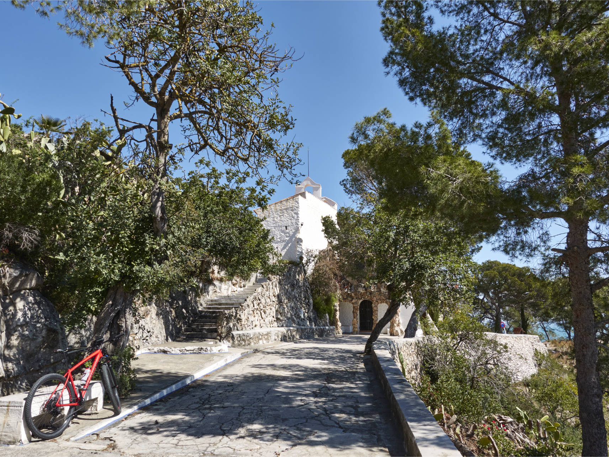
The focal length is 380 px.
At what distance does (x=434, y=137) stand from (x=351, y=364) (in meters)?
5.84

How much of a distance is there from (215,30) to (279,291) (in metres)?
12.3

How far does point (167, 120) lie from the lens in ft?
23.3

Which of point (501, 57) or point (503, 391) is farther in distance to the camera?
point (503, 391)

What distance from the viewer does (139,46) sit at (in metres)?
7.40

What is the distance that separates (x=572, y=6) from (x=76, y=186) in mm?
8775

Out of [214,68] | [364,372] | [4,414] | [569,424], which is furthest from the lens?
[569,424]

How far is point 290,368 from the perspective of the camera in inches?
356

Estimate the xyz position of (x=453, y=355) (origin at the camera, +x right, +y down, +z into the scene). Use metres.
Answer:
(4.43, 3.78, 11.59)

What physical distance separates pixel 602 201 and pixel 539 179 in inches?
36.7

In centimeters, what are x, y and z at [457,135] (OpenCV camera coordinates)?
(312, -190, 791)

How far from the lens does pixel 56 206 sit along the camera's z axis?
588 centimetres

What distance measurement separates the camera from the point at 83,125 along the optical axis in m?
6.36

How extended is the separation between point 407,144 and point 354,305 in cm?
1875

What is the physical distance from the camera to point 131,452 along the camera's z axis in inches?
155

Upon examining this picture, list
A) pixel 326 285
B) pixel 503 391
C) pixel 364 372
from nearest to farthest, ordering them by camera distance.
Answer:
pixel 364 372, pixel 503 391, pixel 326 285

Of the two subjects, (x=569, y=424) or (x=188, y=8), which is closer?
(x=188, y=8)

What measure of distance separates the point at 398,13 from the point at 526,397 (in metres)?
14.7

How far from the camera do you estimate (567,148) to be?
691cm

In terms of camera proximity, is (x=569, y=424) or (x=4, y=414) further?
(x=569, y=424)

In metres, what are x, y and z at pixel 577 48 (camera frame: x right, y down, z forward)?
(4.18, -2.76, 6.00)

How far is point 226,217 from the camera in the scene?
8.99m

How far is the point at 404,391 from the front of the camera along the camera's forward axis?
5529 millimetres
